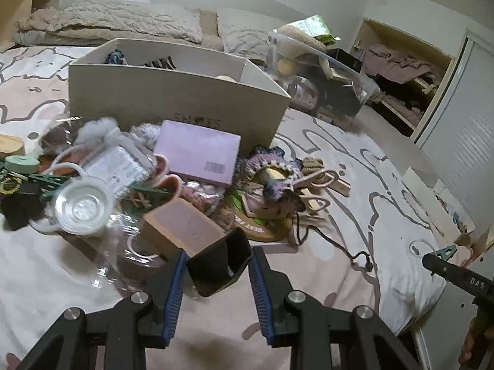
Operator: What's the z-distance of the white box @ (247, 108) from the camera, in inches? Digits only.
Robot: 11.7
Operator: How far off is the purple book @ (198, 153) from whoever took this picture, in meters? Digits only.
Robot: 0.257
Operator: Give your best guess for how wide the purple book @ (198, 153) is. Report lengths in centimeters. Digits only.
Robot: 9.4
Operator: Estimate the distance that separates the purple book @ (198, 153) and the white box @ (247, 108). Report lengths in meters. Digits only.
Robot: 0.104
